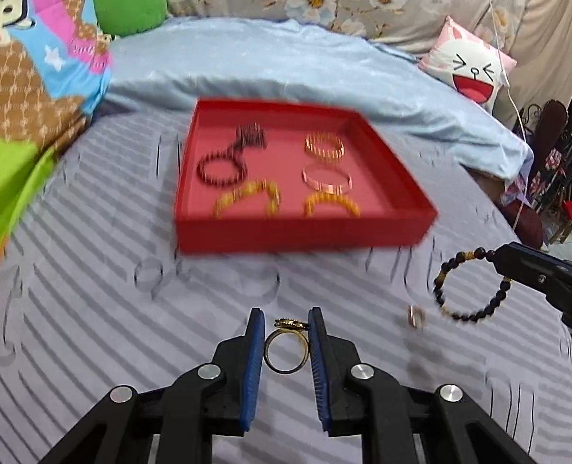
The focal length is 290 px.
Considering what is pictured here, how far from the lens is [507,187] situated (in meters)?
0.738

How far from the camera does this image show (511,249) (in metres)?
0.135

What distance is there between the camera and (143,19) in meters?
0.768

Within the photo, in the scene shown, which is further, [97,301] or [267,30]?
[267,30]

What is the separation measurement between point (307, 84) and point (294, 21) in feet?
2.624

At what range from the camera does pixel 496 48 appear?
0.887 metres

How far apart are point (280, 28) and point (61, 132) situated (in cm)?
97.3

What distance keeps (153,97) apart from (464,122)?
726 mm

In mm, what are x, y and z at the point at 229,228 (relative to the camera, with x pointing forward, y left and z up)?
(223, 43, 3)

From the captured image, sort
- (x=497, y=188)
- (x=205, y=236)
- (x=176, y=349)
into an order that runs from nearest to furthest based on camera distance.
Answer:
(x=176, y=349) → (x=205, y=236) → (x=497, y=188)

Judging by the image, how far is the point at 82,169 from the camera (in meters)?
0.300

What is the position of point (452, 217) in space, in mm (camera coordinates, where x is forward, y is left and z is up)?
(347, -224, 21)

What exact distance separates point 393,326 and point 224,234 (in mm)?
160

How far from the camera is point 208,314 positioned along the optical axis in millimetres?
210

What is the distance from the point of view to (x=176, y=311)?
0.676 ft

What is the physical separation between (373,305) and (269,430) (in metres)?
0.134

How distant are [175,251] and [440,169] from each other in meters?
0.424

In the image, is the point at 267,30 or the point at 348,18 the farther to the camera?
the point at 348,18

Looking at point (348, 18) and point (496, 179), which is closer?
point (496, 179)

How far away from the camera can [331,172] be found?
36.5 cm

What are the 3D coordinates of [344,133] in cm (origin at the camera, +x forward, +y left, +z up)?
(44.1, -9.3, 15.7)

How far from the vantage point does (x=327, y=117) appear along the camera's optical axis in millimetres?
417

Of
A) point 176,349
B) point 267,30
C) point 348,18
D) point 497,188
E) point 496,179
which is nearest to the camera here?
point 176,349
